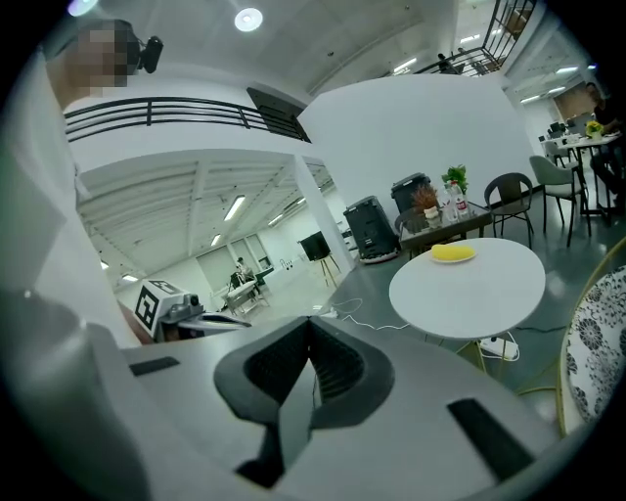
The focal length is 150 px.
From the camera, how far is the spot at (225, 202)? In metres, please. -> The z-distance from the camera to the spot at (225, 202) is 3.19 metres.
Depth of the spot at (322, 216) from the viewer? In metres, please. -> Judging by eye, the spot at (322, 216) is 2.69 metres from the camera.
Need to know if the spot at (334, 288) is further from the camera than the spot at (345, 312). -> Yep.
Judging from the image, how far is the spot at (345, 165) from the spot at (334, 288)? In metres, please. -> The distance of the spot at (345, 165) from the spot at (334, 288) is about 2.50 metres.
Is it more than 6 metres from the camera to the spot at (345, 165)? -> Nope.
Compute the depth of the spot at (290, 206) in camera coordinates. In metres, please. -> The estimated depth of the spot at (290, 206) from the camera is 5.17 metres.
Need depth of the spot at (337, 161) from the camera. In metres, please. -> From where the picture was taken, the spot at (337, 161) is about 2.92 metres away.
